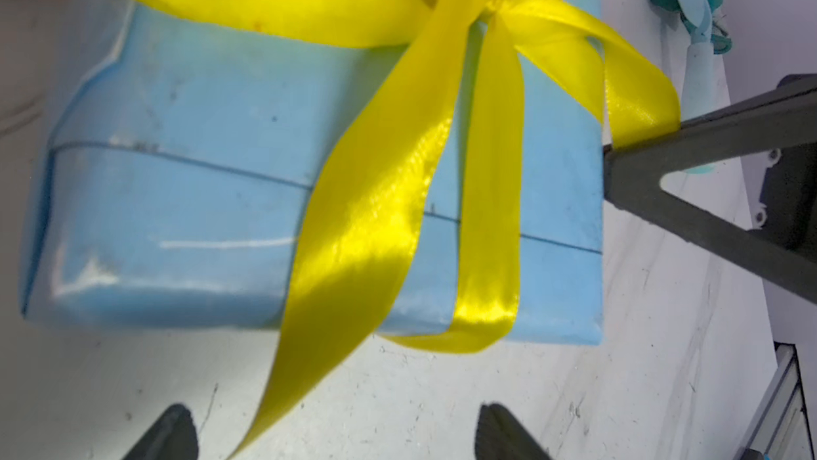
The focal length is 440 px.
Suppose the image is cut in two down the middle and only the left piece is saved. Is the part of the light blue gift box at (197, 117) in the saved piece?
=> yes
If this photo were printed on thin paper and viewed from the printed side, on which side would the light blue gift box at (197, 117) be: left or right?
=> left
